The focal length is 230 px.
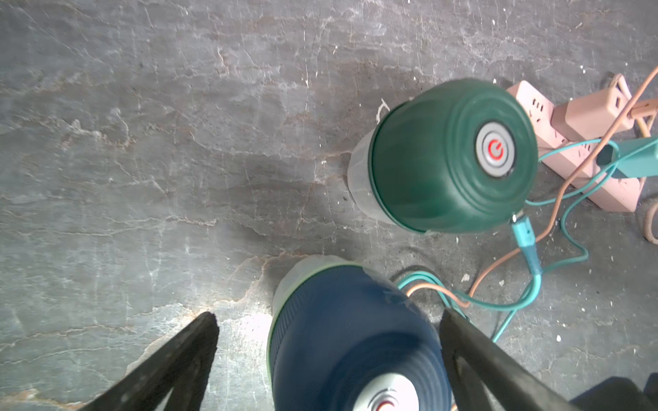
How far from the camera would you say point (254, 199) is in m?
0.191

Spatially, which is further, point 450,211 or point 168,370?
point 450,211

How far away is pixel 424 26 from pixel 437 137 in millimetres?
206

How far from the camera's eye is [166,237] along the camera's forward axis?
17.3cm

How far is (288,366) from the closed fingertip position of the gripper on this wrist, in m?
0.024

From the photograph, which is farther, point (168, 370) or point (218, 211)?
point (218, 211)

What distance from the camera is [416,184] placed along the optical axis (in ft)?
0.412

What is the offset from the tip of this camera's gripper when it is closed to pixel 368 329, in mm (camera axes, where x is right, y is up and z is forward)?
(16, 0, -3)

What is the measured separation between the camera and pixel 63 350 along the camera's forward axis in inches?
6.02

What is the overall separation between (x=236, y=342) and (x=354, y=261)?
11.4 centimetres

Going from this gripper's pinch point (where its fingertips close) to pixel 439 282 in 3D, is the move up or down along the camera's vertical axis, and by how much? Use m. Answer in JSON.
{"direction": "down", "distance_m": 0.030}

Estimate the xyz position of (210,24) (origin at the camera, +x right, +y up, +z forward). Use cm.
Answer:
(-9.7, 13.3, 19.0)

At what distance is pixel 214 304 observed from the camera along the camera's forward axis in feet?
0.587

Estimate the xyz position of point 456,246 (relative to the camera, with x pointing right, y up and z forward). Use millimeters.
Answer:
(137, -50, 245)

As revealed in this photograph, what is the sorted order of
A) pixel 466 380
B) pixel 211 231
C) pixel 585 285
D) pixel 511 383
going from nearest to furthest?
pixel 511 383 < pixel 466 380 < pixel 211 231 < pixel 585 285

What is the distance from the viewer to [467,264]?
24.8 centimetres

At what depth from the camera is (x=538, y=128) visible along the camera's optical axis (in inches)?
9.92

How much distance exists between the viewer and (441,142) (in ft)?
0.368

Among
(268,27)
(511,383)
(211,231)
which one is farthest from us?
(268,27)

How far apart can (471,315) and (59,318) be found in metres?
0.348

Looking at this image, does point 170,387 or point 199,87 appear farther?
point 199,87

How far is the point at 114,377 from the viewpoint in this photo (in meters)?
0.159

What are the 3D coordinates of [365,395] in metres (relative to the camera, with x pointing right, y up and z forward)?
(0.013, -0.066, 0.082)

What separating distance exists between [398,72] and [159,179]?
0.236 meters

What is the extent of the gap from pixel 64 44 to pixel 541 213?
0.482 meters

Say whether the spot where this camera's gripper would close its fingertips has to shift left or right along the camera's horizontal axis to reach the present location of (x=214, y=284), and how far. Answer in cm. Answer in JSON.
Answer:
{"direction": "left", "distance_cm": 8.9}

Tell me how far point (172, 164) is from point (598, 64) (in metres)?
0.557
